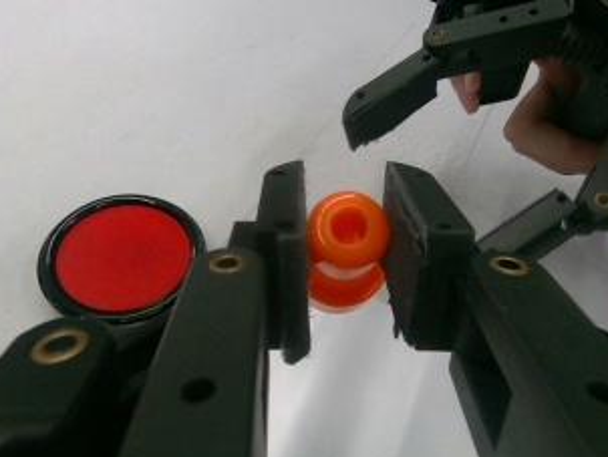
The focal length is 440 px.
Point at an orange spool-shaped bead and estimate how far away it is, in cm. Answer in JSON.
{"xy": [347, 220], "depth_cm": 10.7}
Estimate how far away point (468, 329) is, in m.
0.08
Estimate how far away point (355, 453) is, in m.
0.17
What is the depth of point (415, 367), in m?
0.20
